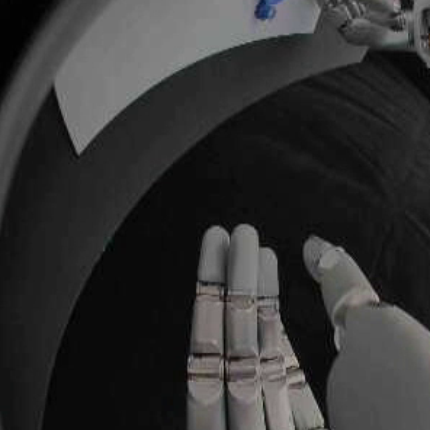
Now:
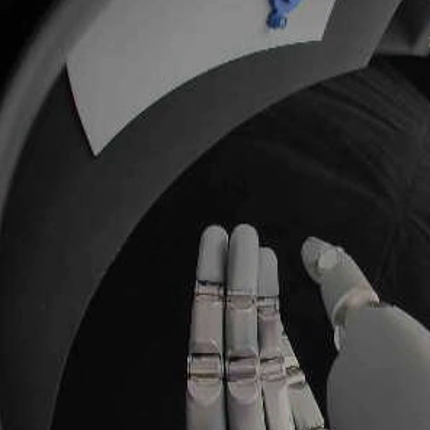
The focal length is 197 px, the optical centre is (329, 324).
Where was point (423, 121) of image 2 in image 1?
[420, 119]
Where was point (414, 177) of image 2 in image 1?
[411, 175]
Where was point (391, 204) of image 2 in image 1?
[387, 201]
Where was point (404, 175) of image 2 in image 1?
[401, 172]
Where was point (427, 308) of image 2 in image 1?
[424, 307]
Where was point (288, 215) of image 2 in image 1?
[282, 212]
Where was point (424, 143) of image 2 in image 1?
[421, 140]
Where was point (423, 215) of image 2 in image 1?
[420, 213]
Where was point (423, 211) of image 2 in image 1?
[420, 209]
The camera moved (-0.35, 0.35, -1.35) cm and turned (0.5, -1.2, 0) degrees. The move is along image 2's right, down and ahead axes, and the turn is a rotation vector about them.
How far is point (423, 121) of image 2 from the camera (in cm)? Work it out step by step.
Match in image 1: (420, 119)
Lens distortion: too large to triangulate
Depth by eye ≈ 136.6 cm
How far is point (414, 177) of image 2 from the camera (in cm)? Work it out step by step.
Match in image 1: (411, 175)
Lens distortion: too large to triangulate
Depth by eye ≈ 102.7 cm
